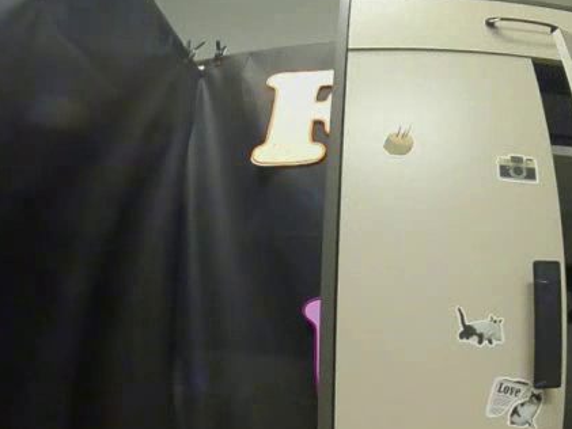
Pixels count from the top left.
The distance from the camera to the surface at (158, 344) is 921 millimeters.
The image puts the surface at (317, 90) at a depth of 1097 millimeters.
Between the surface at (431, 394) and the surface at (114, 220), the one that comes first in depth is the surface at (431, 394).
